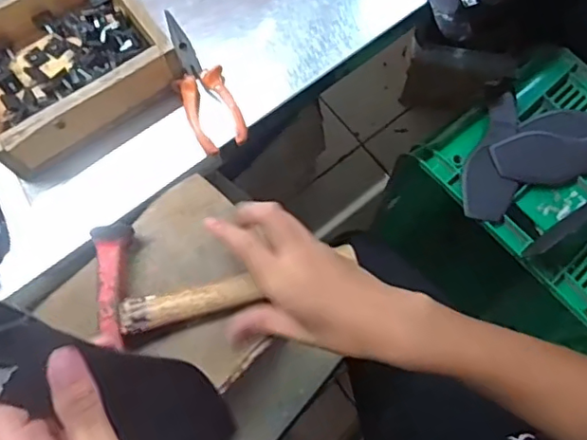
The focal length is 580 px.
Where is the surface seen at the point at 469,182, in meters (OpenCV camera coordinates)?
(0.239, -0.051, 0.773)

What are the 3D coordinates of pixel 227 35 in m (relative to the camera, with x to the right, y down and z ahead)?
(-0.070, -0.195, 0.603)

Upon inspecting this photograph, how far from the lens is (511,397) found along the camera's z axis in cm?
43.6

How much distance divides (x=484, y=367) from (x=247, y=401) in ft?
0.887

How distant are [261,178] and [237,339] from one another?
70.1cm

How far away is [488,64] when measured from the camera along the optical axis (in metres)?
1.220

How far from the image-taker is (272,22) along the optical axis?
608 millimetres

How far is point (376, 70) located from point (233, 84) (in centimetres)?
97.1

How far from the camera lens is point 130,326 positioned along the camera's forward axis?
0.465 metres

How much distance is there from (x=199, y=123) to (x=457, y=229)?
2.348 feet

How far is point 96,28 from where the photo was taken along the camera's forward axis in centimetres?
58.0

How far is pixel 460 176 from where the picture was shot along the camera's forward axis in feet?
2.554

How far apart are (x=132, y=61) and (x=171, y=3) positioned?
114 millimetres

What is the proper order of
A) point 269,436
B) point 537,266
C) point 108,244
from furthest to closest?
point 537,266, point 269,436, point 108,244

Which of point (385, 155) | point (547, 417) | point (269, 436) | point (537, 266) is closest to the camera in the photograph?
point (547, 417)

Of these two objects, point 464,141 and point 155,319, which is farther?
point 464,141

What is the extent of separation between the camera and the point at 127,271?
491 mm

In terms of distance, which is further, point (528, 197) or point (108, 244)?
point (528, 197)

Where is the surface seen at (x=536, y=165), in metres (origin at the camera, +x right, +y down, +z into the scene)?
(0.339, -0.076, 0.790)

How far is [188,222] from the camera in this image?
0.510m

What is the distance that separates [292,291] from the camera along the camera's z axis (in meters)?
0.439

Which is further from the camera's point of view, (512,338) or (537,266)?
(537,266)

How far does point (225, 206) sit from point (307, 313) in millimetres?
131
